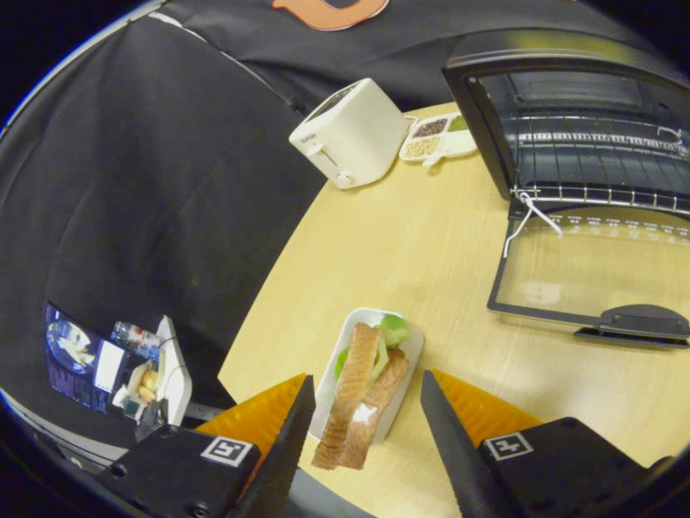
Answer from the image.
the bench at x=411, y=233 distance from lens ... 0.349 meters
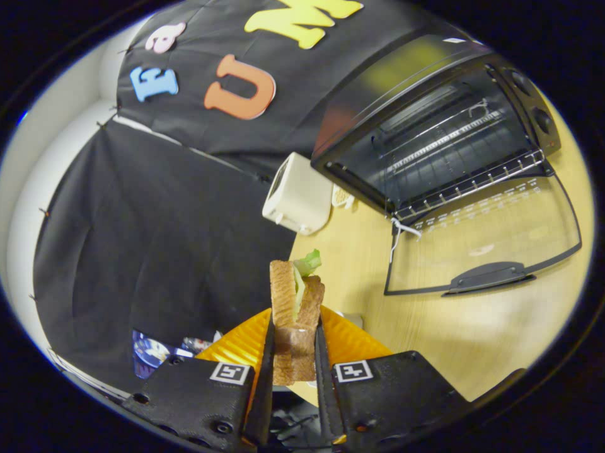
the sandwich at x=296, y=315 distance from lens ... 0.108 meters
